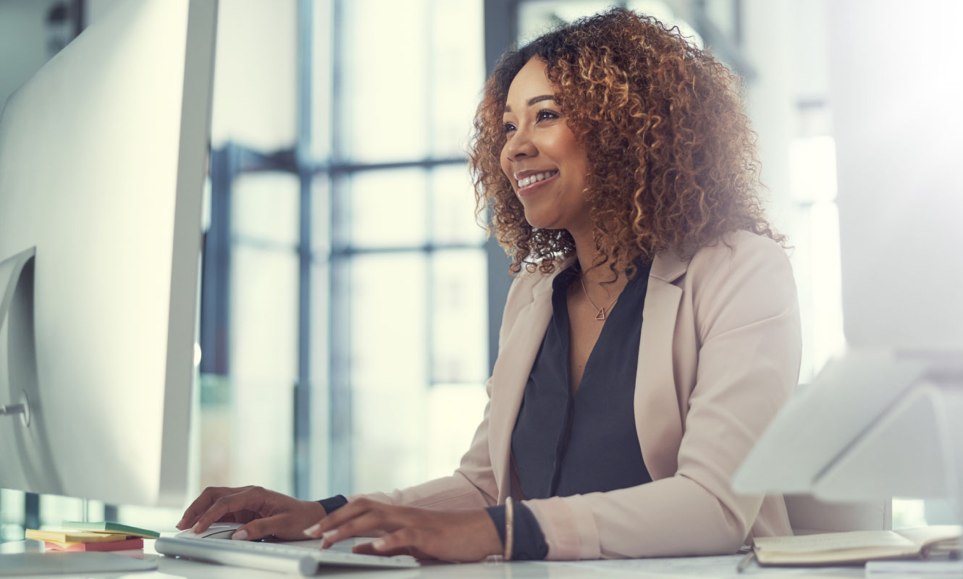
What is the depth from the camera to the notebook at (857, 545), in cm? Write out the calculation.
Opposite edges: (754, 554), (959, 540)
Physical size across the line of sight ~ 19.2 cm
Apparent size = sqrt((959 - 754)**2 + (554 - 540)**2) = 205 px
Focal length ~ 850 px
Distance from the camera = focal length * physical size / apparent size = 850 * 19.2 / 205 = 79.6 cm
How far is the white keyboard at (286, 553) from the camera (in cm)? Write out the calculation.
Opposite edges: (155, 540), (417, 567)
Physical size across the line of sight ~ 25.4 cm
Apparent size = sqrt((417 - 155)**2 + (567 - 540)**2) = 263 px
Distance from the camera = focal length * physical size / apparent size = 850 * 25.4 / 263 = 82.1 cm
